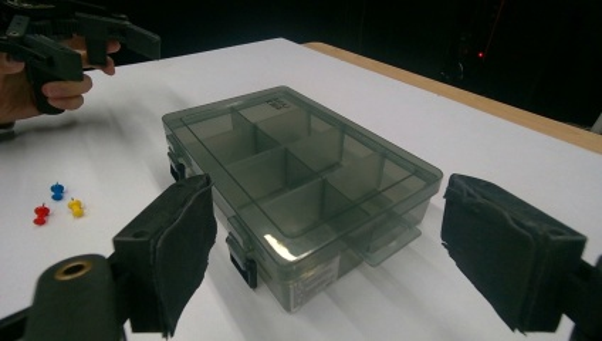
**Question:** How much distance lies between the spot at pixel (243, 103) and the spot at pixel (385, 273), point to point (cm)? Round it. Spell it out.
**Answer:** Twenty centimetres.

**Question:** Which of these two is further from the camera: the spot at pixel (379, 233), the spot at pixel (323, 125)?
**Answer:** The spot at pixel (323, 125).

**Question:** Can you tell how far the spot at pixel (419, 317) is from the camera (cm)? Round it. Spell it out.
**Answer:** Eighteen centimetres.

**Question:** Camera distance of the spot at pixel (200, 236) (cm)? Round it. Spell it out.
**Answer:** Eight centimetres.

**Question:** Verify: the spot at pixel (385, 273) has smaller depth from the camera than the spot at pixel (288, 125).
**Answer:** Yes.

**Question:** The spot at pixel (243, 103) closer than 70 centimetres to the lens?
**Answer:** Yes.

